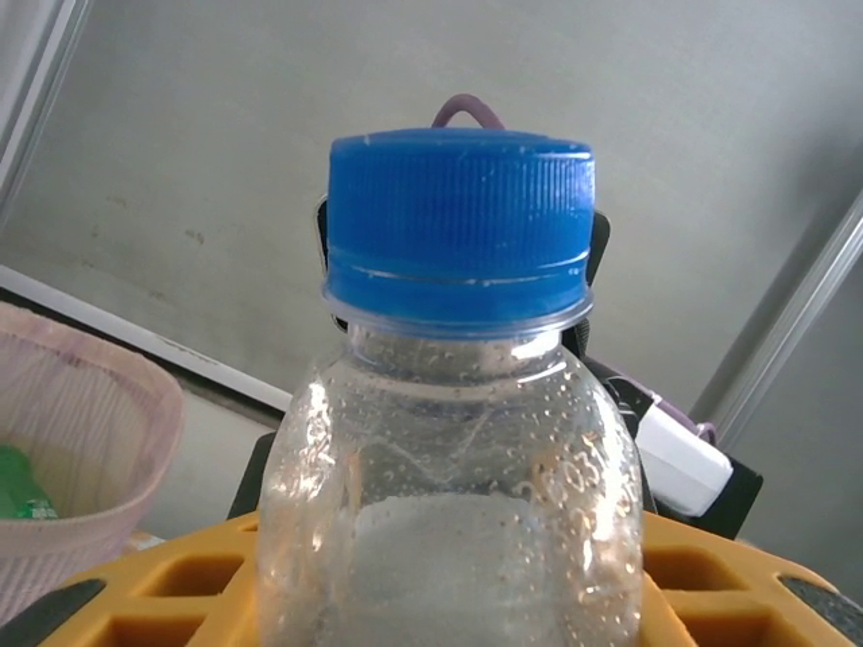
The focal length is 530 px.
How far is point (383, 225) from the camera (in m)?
0.063
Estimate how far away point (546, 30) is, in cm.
69.1
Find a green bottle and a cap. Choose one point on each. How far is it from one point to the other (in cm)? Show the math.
Green bottle: at (24, 499), depth ≈ 42.7 cm
Cap: at (460, 225), depth ≈ 6.1 cm
Difference across the image ≈ 36.4 cm
Depth difference = 42.7 - 6.1 = 36.6 cm
Straight-line distance = √(difference across the image² + depth difference²) = √(36.4² + 36.6²) = 51.6 cm
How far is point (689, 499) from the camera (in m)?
0.384
